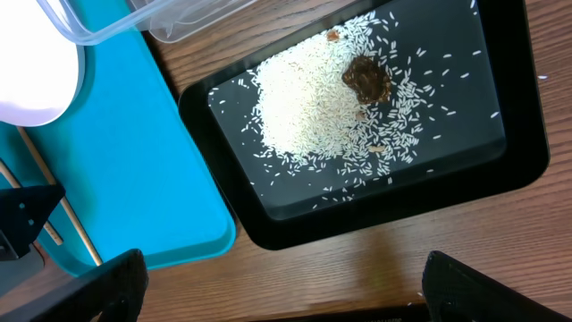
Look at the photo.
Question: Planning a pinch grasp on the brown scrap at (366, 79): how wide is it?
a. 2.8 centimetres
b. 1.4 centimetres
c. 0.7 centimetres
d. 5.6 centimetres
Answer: a

